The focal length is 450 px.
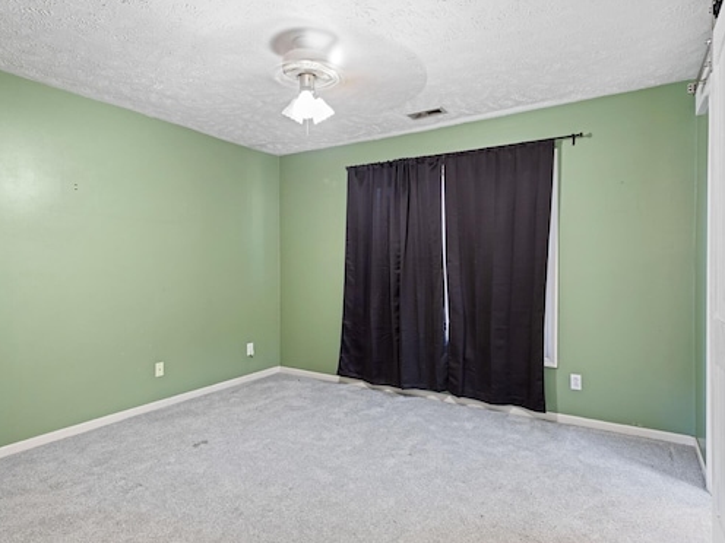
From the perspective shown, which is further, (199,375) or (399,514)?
(199,375)

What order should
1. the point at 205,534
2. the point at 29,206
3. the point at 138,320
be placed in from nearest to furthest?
the point at 205,534, the point at 29,206, the point at 138,320

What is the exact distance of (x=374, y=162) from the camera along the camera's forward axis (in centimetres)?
433

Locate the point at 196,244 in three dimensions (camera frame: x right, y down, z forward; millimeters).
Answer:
(-1510, -246, 4028)

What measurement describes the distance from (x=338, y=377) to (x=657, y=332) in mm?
2732

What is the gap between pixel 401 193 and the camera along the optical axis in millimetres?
4151

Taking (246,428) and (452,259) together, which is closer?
(246,428)

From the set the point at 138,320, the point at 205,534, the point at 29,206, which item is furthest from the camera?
the point at 138,320

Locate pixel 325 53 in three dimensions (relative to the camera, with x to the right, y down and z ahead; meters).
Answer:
(-0.21, -1.22, 2.51)

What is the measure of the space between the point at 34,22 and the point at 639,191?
12.4 ft

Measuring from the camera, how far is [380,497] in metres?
2.33

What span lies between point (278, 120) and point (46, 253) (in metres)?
1.98

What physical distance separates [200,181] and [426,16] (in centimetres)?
262

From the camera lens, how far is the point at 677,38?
246 cm

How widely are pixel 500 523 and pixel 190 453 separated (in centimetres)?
186

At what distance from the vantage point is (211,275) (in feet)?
13.7

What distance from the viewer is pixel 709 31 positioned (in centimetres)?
237

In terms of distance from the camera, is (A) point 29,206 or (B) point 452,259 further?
(B) point 452,259

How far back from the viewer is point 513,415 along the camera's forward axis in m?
3.61

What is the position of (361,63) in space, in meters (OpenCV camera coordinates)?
(-0.01, -1.24, 2.68)

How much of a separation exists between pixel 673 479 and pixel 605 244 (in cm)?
156

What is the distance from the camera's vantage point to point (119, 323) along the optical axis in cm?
341

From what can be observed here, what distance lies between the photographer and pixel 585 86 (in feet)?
10.3
